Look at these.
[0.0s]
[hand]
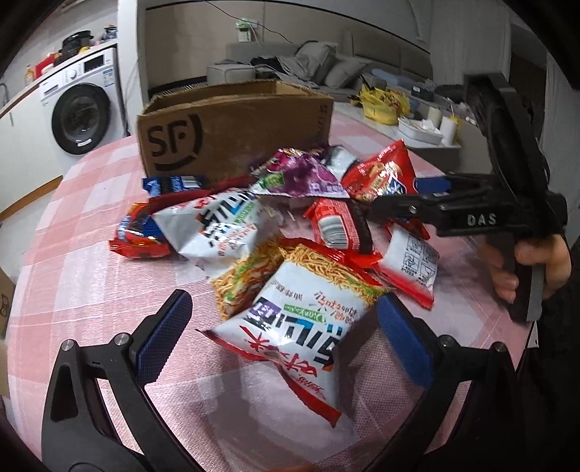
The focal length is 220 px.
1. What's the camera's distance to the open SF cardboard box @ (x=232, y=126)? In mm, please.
Seen from the camera, the open SF cardboard box @ (x=232, y=126) lies at a depth of 272 mm.
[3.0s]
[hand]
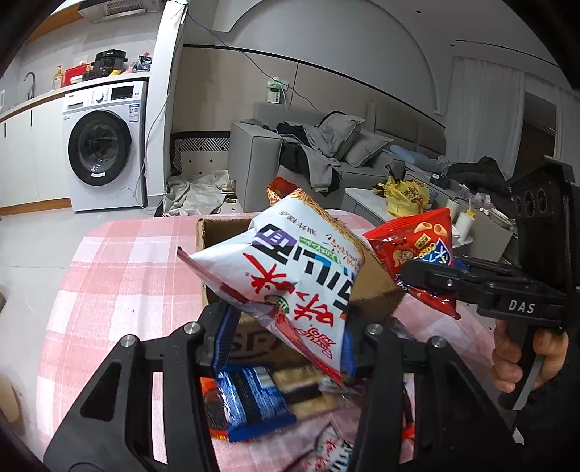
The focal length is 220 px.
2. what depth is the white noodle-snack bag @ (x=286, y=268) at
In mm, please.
The white noodle-snack bag @ (x=286, y=268) appears at a camera distance of 97 mm.
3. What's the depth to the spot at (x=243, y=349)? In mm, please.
The estimated depth of the spot at (x=243, y=349) from the camera is 212 mm.
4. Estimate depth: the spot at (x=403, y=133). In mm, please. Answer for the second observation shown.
Looking through the camera, the spot at (x=403, y=133) is about 3126 mm away.
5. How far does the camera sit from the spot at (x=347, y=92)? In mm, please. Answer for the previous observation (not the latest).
The camera sees the spot at (x=347, y=92) at a depth of 1937 mm.
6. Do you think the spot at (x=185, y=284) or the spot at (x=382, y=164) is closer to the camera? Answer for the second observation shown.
Between the spot at (x=185, y=284) and the spot at (x=382, y=164), the lens is nearest to the spot at (x=185, y=284).
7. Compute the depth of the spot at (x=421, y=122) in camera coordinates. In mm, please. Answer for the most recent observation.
In camera coordinates, the spot at (x=421, y=122) has a depth of 3168 mm.
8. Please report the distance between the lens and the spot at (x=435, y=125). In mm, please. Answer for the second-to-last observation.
The spot at (x=435, y=125) appears at a camera distance of 1156 mm.
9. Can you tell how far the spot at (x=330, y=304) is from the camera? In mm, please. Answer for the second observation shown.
The camera sees the spot at (x=330, y=304) at a depth of 93 mm.
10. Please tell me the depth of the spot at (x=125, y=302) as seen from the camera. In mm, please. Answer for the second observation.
Seen from the camera, the spot at (x=125, y=302) lies at a depth of 308 mm.
